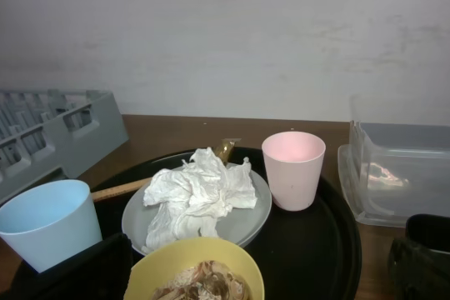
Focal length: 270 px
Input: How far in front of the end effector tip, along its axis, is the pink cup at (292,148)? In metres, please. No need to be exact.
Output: Around 0.26 m.
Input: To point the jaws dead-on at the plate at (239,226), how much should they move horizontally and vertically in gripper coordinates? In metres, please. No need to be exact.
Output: Left 0.02 m, down 0.15 m.
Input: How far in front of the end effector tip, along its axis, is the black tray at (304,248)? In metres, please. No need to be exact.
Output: Around 0.16 m.
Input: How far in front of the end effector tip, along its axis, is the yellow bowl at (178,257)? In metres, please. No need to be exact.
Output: Around 0.12 m.
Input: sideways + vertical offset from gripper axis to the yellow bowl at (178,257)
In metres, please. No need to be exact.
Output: Left 0.08 m, down 0.13 m.
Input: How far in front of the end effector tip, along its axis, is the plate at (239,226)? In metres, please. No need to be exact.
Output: Around 0.19 m.
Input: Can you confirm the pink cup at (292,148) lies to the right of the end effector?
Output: Yep.
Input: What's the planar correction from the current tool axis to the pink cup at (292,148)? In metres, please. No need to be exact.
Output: Right 0.04 m, down 0.08 m.
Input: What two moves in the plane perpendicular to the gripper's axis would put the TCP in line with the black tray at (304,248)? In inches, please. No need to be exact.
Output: Right 2 in, down 6 in.
